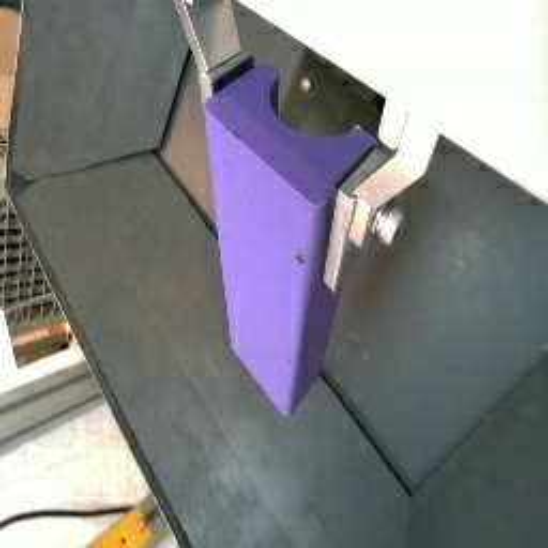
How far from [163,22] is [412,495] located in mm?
543

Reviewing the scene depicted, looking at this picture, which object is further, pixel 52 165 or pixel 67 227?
pixel 52 165

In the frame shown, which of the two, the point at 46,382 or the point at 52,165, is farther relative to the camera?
the point at 52,165

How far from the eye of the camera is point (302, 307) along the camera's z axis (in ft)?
0.478

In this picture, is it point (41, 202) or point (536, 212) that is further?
point (41, 202)

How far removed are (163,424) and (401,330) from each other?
0.926 ft

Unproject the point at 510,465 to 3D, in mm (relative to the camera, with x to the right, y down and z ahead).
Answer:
(205, 121, 279)

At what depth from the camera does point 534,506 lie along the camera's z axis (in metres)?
0.256

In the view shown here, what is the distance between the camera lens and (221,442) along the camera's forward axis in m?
0.384

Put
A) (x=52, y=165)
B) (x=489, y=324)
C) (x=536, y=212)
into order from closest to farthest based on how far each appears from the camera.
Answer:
1. (x=536, y=212)
2. (x=489, y=324)
3. (x=52, y=165)

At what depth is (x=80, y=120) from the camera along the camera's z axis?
1.657ft

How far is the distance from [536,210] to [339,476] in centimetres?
26.9

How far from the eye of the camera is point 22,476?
0.401 metres

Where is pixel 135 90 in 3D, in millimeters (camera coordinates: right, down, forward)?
(-195, -203, 490)

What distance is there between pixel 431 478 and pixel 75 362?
0.470m

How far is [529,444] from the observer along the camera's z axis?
272 millimetres

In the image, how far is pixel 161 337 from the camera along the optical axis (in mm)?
430

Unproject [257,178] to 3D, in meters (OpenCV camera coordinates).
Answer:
(-0.003, -0.026, 0.119)

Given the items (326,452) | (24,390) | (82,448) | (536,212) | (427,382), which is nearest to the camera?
(536,212)

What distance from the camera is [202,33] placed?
0.122 meters

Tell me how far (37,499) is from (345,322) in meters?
0.397

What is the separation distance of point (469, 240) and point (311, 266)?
25.4 centimetres

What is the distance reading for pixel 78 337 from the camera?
0.446 meters
